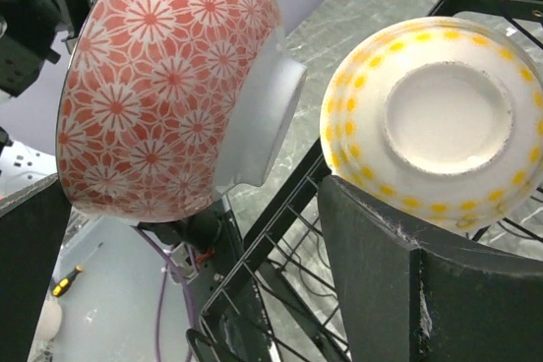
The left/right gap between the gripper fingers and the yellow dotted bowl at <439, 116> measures 0.11 m to the right.
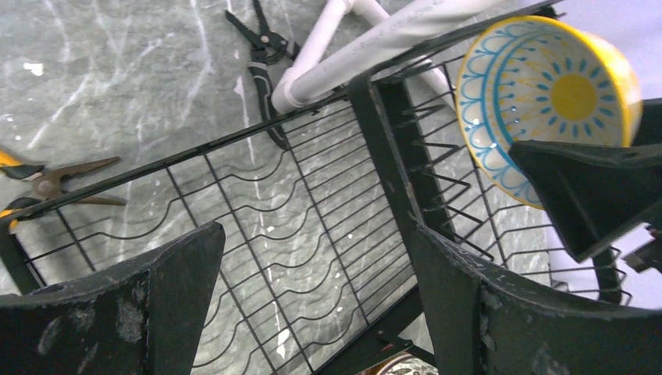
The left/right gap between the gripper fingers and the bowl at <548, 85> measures 0.15 m to the right.
